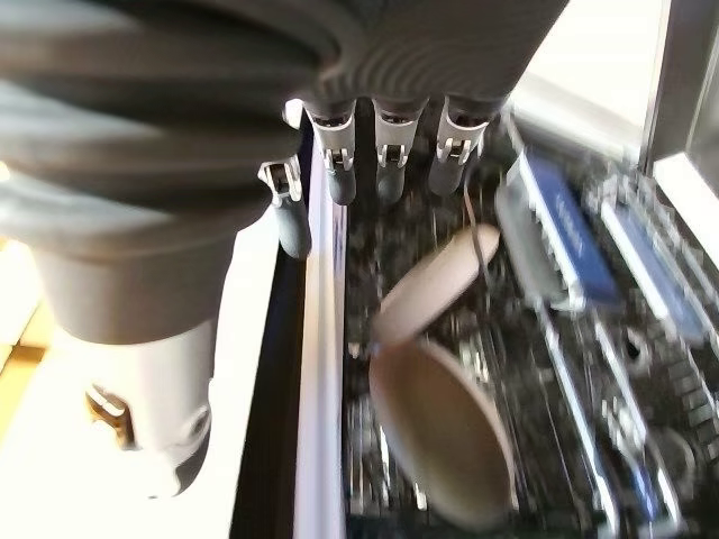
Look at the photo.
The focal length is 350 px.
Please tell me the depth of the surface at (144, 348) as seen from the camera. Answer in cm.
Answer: 7.4 cm
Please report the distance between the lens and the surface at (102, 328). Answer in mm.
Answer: 68 mm
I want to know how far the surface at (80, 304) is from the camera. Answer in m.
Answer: 0.065 m
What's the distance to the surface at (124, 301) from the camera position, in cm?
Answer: 6.5 cm
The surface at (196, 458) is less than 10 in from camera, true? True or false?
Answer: true
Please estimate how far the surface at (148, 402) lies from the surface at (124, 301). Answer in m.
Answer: 0.030 m
